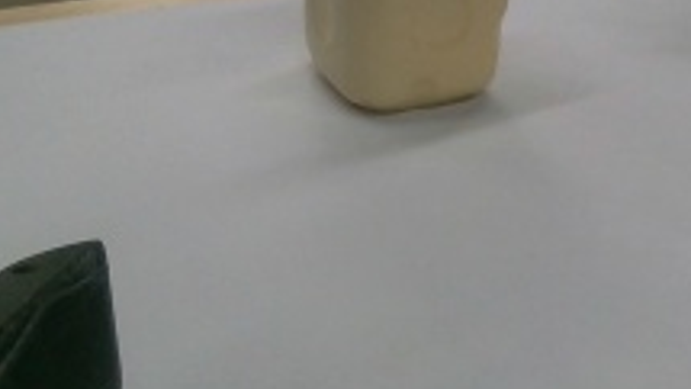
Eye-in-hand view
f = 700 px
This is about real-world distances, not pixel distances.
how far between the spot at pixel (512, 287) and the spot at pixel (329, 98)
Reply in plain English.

Close to 5.9 inches.

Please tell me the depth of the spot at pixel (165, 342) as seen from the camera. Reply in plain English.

The camera is 8.4 inches from the spot at pixel (165, 342).

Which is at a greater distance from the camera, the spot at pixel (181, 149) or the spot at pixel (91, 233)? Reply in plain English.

Looks like the spot at pixel (181, 149).

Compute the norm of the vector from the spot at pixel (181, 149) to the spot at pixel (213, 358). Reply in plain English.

roughly 4.8 inches

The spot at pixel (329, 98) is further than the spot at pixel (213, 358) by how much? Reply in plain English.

Something like 5.4 inches.

